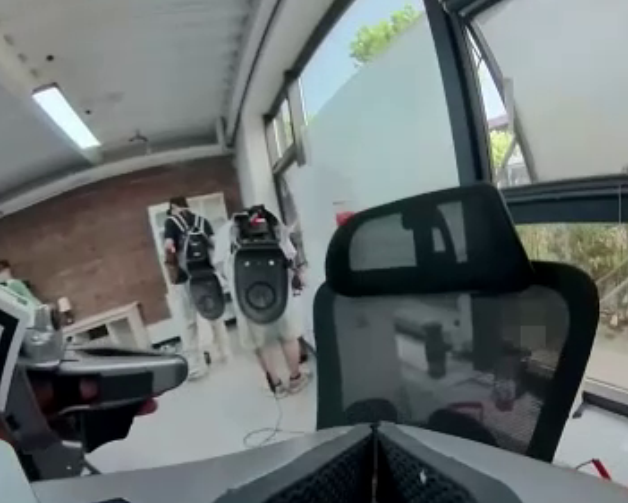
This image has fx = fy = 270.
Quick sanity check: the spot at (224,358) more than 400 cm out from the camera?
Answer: No
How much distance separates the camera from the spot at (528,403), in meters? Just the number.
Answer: 0.249
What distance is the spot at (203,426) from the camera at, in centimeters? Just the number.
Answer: 167.8
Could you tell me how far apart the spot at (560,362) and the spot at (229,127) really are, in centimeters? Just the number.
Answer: 412.4
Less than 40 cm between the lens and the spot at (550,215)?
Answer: No
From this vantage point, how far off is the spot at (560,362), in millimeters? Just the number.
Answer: 236
